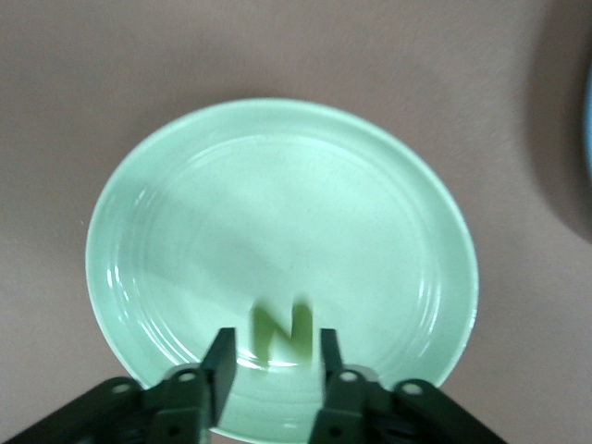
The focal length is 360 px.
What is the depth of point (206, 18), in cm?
16.4
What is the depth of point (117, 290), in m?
0.196
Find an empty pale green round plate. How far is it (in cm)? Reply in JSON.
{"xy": [166, 213], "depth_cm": 18.9}
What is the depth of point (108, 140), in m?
0.188
